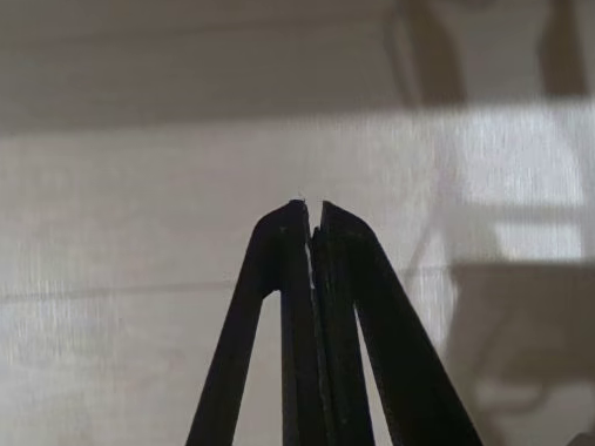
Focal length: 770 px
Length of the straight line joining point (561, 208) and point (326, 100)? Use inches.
7.7
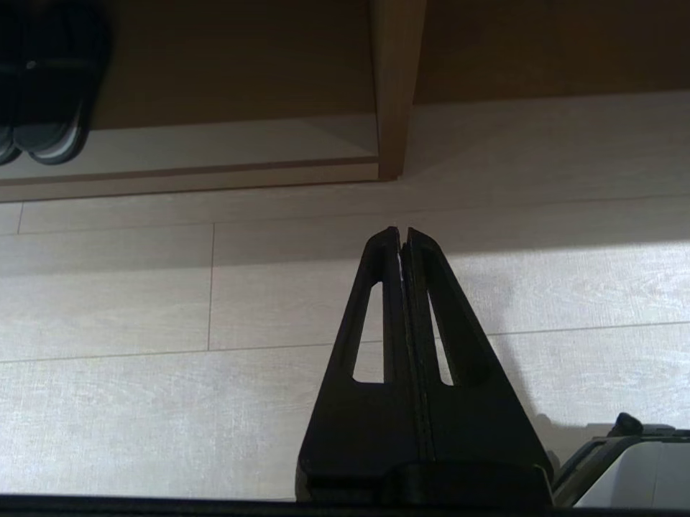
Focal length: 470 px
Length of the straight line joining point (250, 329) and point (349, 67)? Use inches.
16.4
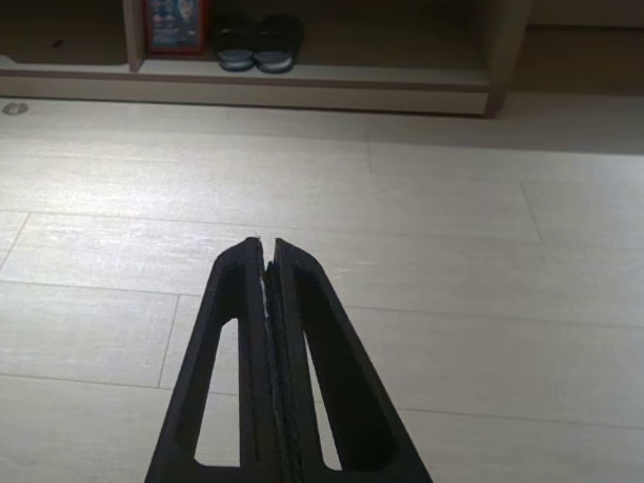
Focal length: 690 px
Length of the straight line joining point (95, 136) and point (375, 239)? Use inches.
25.6
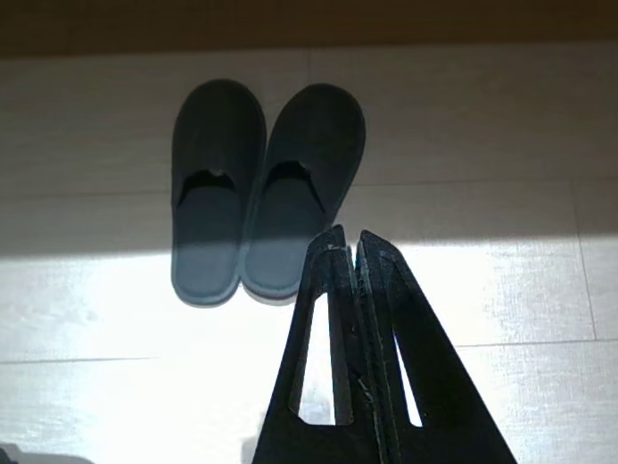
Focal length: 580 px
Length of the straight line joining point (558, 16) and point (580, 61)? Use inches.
2.7
